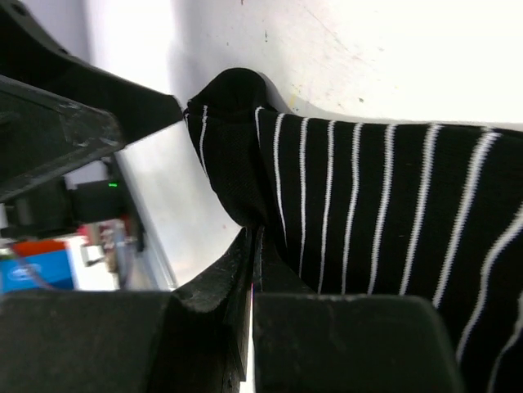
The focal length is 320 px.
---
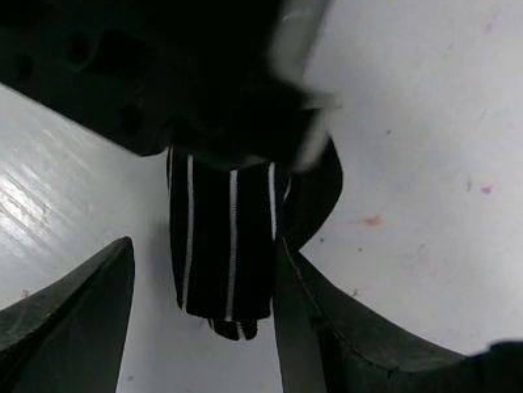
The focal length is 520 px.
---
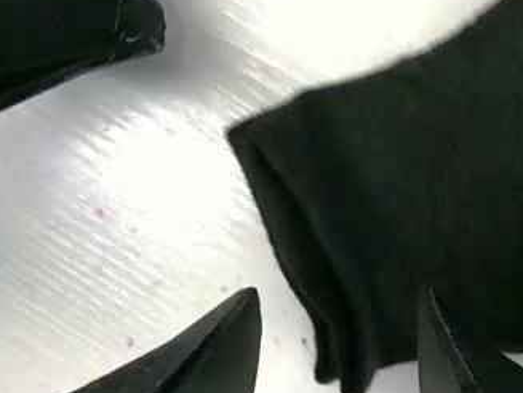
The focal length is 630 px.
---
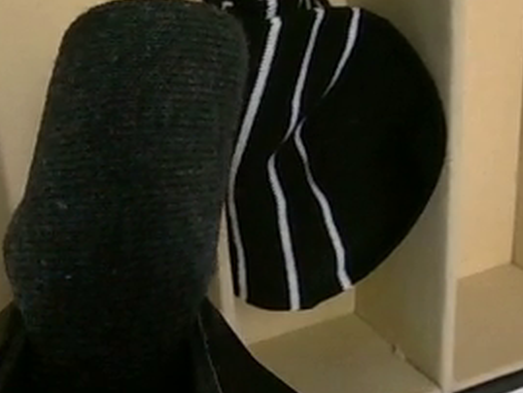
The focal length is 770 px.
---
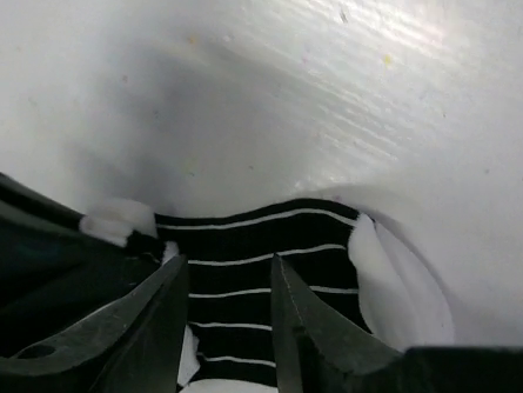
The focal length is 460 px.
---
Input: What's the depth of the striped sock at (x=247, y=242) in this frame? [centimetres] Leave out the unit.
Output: 20.5
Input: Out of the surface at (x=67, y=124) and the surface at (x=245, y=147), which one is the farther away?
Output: surface at (x=67, y=124)
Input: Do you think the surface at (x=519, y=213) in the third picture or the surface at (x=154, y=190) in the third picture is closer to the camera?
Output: surface at (x=519, y=213) in the third picture
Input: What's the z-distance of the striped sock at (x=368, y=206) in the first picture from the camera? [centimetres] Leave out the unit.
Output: 9.7
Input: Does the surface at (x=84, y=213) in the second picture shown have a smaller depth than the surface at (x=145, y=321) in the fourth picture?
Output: No.
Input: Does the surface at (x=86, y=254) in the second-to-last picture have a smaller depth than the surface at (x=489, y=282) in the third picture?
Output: Yes.
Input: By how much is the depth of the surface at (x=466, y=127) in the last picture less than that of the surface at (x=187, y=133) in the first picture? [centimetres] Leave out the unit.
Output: 7.2
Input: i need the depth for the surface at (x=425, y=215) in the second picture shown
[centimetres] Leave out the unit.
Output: 18.1
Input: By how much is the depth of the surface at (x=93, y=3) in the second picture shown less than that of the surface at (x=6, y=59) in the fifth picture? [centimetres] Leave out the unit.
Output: 21.4
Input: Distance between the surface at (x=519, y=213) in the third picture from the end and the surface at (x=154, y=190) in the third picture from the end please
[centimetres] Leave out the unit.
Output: 10.7
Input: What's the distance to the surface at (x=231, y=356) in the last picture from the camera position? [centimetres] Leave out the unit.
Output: 21.6
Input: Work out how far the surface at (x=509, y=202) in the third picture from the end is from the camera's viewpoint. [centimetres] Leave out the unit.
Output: 16.7
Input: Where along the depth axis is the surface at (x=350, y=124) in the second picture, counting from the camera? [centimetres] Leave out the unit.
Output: 17.4
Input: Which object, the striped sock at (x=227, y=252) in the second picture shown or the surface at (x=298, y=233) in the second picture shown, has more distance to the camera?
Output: surface at (x=298, y=233) in the second picture shown
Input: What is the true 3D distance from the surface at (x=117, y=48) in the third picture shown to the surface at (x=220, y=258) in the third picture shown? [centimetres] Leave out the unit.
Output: 6.8
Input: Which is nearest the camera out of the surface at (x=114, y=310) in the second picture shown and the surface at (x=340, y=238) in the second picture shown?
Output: surface at (x=114, y=310) in the second picture shown
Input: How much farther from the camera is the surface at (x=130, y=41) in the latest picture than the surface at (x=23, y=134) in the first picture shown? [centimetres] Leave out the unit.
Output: 11.0
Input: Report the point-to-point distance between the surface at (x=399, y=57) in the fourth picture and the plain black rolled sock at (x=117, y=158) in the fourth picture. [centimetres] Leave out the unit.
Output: 8.4
